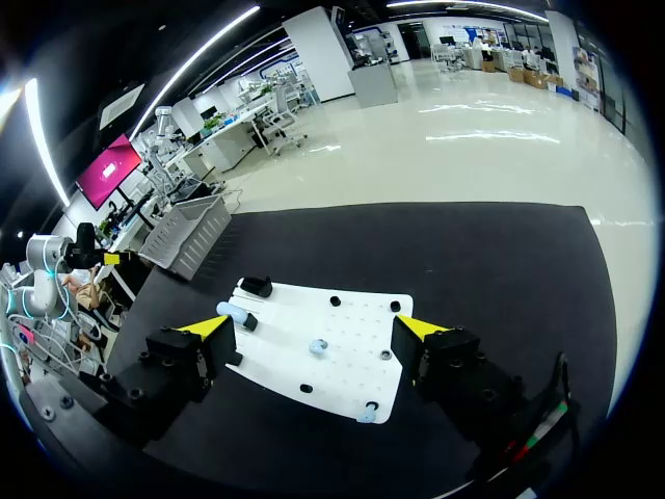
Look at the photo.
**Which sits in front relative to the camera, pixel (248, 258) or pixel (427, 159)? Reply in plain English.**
Closer: pixel (248, 258)

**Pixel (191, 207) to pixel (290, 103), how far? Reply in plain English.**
I'd say 4.6 meters.

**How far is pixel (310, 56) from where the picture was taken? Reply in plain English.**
Pixel (310, 56) sits about 3.5 meters away.

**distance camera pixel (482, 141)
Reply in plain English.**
Maybe 1.5 meters.

